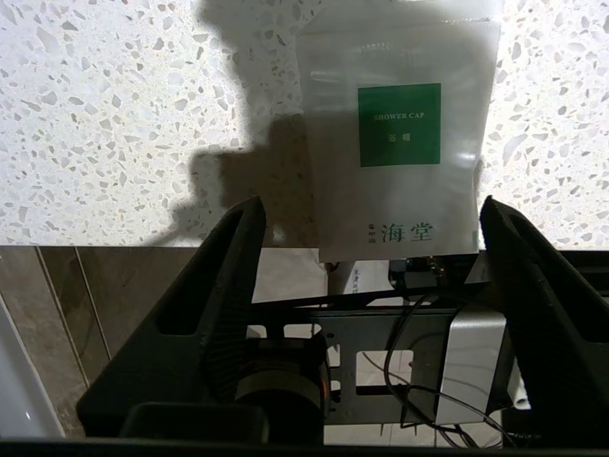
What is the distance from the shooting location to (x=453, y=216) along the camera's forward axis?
159 millimetres

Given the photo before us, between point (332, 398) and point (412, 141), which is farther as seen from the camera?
point (332, 398)

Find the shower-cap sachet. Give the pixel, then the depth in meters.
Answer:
(400,127), 0.147 meters

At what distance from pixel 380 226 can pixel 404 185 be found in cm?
1.9

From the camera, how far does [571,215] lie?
16.9 cm

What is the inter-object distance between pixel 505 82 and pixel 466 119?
0.073 ft

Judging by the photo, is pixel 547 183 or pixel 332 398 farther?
pixel 332 398

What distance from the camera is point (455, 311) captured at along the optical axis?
36.4 cm

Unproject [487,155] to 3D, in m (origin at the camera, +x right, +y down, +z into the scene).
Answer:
(0.073, -0.029, 0.160)

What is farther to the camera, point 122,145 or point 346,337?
point 346,337

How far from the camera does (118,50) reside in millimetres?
151

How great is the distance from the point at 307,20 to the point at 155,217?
0.100m

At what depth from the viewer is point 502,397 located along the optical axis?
41.1 cm

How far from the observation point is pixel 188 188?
17.3cm

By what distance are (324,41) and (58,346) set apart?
1.970 feet

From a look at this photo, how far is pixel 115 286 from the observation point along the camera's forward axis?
0.693 meters

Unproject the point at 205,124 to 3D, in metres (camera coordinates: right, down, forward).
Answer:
(-0.037, -0.040, 0.161)

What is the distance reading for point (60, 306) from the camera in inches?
22.04
